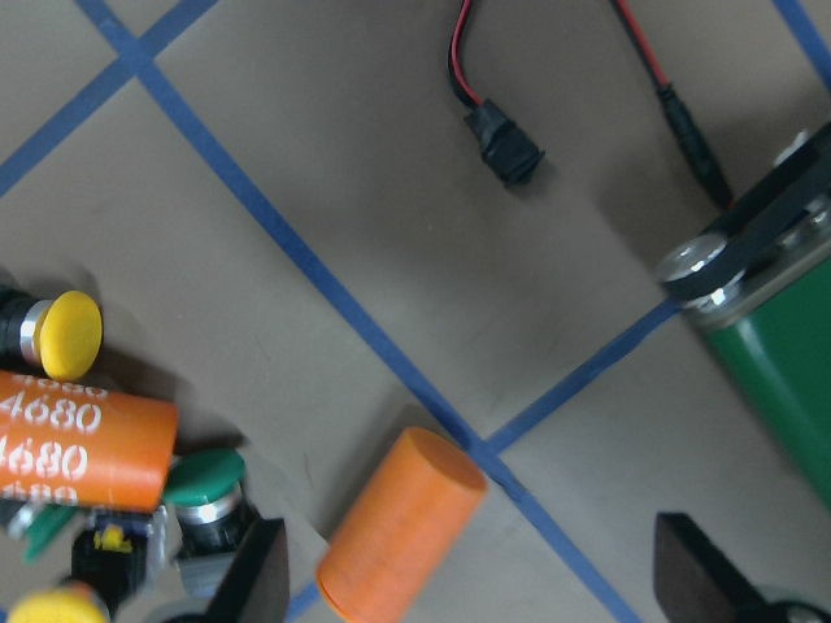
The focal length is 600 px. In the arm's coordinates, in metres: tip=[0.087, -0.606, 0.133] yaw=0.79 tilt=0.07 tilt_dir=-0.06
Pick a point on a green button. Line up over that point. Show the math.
Green button: pixel (209, 474)
Where the gripper would land: (434, 388)
Offset right in the image: about -0.102 m
Offset up in the image: about -0.028 m
Image right, in the arm's axes = (cos(yaw), sin(yaw)) = (cos(0.79), sin(0.79)) = (0.704, 0.710)
Image up, in the arm's axes = (-sin(yaw), cos(yaw)) = (-0.710, 0.704)
Move = offset right * image right + offset up * image up = -0.102 * (0.704, 0.710) + (-0.028) * (-0.710, 0.704) = (-0.052, -0.092) m
Target = tip + move = (0.087, -0.606) + (-0.052, -0.092) = (0.035, -0.698) m
Length of the move = sqrt((-0.052)^2 + (-0.092)^2) = 0.106 m
Already lined up (within 0.02 m)? 0.106 >= 0.02, so no
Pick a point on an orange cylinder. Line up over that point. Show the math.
Orange cylinder: pixel (417, 505)
Where the gripper would land: (434, 388)
Offset right in the image: about -0.011 m
Offset up in the image: about -0.040 m
Image right, in the arm's axes = (cos(yaw), sin(yaw)) = (cos(0.79), sin(0.79)) = (0.704, 0.710)
Image up, in the arm's axes = (-sin(yaw), cos(yaw)) = (-0.710, 0.704)
Move = offset right * image right + offset up * image up = -0.011 * (0.704, 0.710) + (-0.040) * (-0.710, 0.704) = (0.021, -0.036) m
Target = tip + move = (0.087, -0.606) + (0.021, -0.036) = (0.108, -0.642) m
Length of the move = sqrt(0.021^2 + (-0.036)^2) = 0.042 m
Already lined up (within 0.02 m)? 0.042 >= 0.02, so no
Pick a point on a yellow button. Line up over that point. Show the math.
Yellow button: pixel (70, 334)
Where the gripper would land: (434, 388)
Offset right in the image: about -0.155 m
Offset up in the image: about 0.038 m
Image right, in the arm's axes = (cos(yaw), sin(yaw)) = (cos(0.79), sin(0.79)) = (0.704, 0.710)
Image up, in the arm's axes = (-sin(yaw), cos(yaw)) = (-0.710, 0.704)
Move = offset right * image right + offset up * image up = -0.155 * (0.704, 0.710) + 0.038 * (-0.710, 0.704) = (-0.136, -0.083) m
Target = tip + move = (0.087, -0.606) + (-0.136, -0.083) = (-0.049, -0.689) m
Length of the move = sqrt((-0.136)^2 + (-0.083)^2) = 0.159 m
Already lined up (within 0.02 m)? 0.159 >= 0.02, so no
